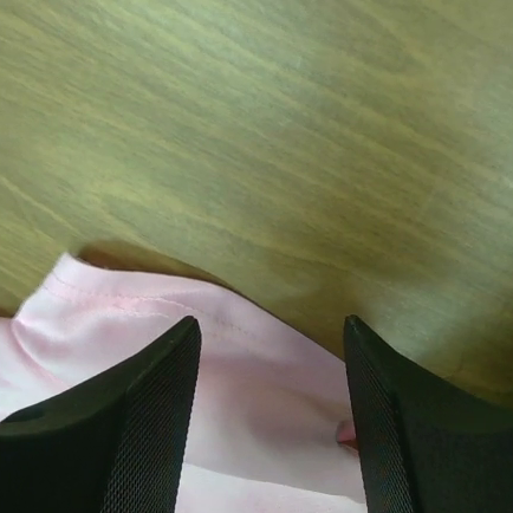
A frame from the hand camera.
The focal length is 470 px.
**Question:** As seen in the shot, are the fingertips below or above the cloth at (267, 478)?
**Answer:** above

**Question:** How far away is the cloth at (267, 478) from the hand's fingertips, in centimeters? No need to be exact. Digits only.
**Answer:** 10

